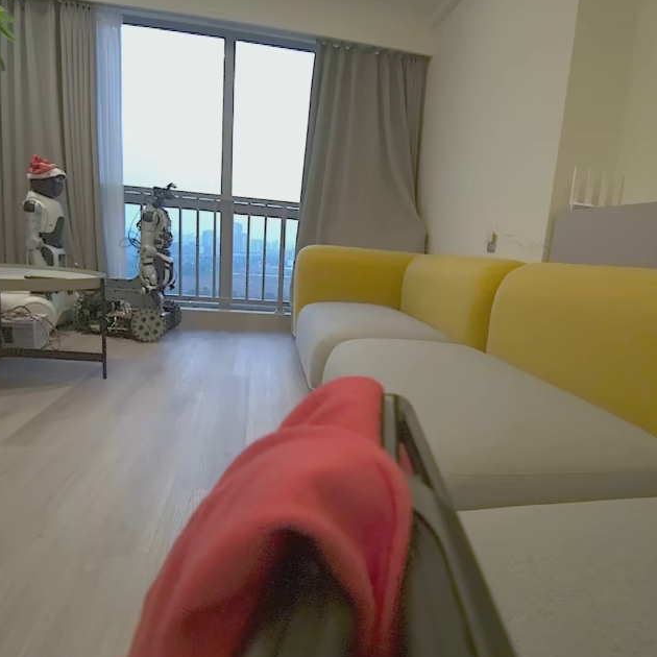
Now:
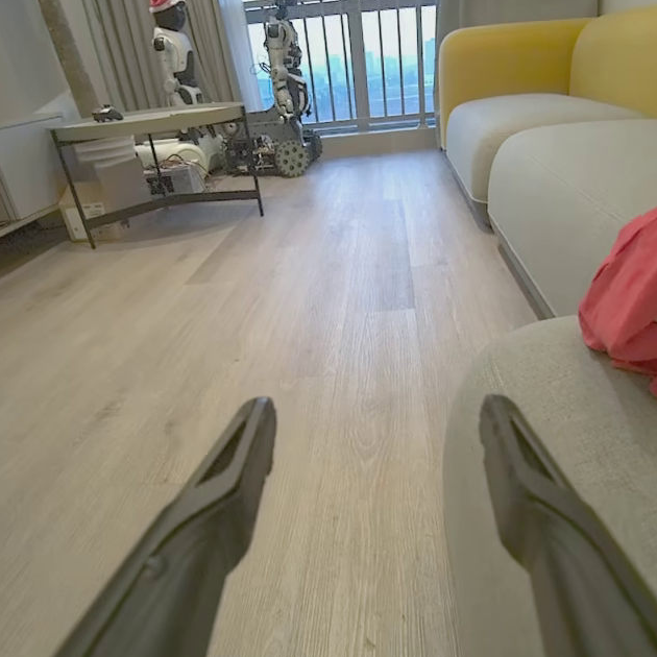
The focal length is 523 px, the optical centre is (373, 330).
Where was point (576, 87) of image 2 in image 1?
[404, 305]
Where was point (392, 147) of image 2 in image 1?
[249, 326]
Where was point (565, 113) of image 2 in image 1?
[392, 326]
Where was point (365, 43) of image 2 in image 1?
[234, 238]
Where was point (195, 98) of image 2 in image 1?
[57, 258]
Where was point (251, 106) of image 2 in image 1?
[115, 274]
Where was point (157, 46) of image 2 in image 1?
[27, 207]
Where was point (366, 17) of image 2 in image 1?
[237, 218]
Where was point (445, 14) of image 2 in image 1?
[305, 228]
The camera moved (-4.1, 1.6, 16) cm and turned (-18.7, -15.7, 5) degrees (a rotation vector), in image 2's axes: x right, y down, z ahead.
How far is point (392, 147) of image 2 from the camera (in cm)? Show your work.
Same point in image 1: (249, 326)
Lens distortion: small
Corrected for the turn = (249, 326) rotated by (18.7, 15.7, -5) degrees = (385, 155)
Disparity in y = 155 - 147 = 8 px, too small to triangulate
Estimated depth ~ 357.2 cm
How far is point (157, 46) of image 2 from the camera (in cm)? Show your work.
Same point in image 1: (27, 207)
Lens distortion: small
Corrected for the turn = (27, 207) rotated by (18.7, 15.7, -5) degrees = (162, 63)
Disparity in y = 63 - 46 = 17 px
Pixels from centre = 63 - 330 = -267 px
Depth = (focal length * move down - pixels from centre * move ahead) / disparity = (523 * 1.6 - (-267) * 16) / 17 = (836.8 - (-4272)) / 17 = 5108.8 / 17 = 300.5 cm
